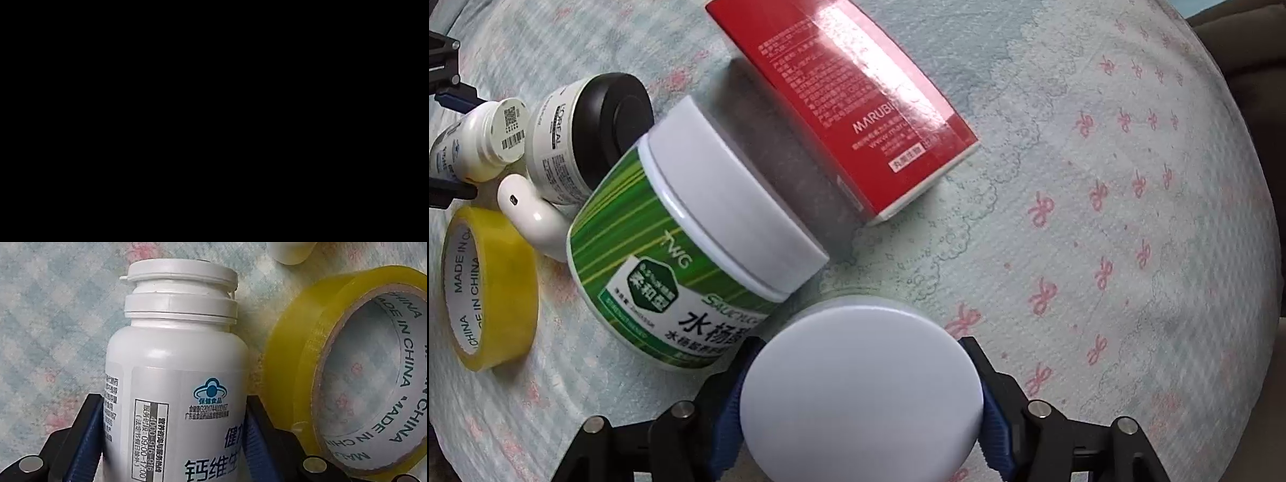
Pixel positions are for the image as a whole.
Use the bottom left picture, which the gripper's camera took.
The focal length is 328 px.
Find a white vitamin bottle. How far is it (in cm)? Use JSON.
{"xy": [173, 420], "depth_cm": 8.9}
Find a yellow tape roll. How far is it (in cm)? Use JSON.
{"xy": [365, 372], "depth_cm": 14.9}
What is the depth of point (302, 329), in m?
0.12
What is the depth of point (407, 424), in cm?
12.9
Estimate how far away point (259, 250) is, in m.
0.14
